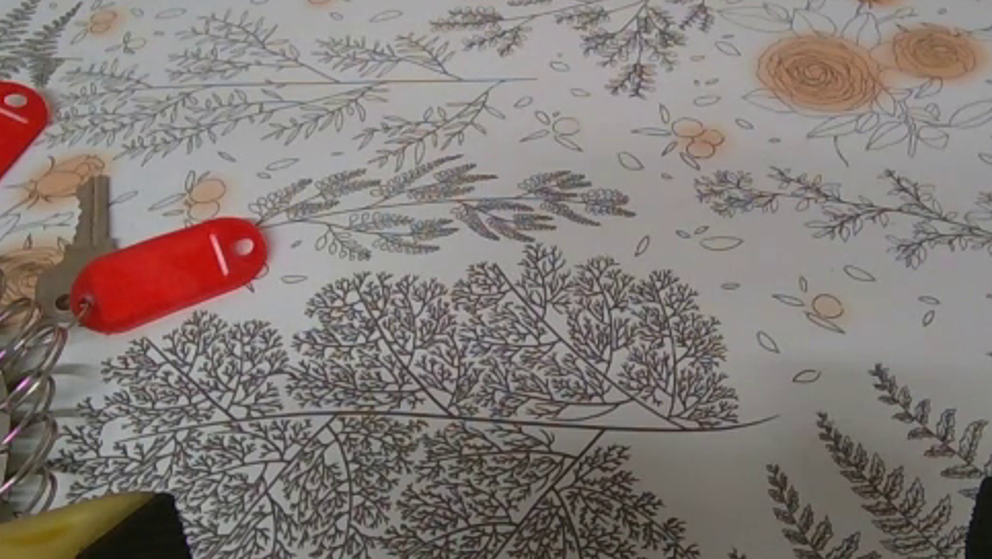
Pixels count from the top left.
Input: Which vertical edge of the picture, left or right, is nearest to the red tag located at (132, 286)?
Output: Left.
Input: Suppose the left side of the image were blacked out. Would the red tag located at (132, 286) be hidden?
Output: Yes.
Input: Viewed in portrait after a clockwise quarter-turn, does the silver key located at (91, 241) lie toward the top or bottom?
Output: Top.
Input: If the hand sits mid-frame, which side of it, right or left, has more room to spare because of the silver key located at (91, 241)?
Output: Right.
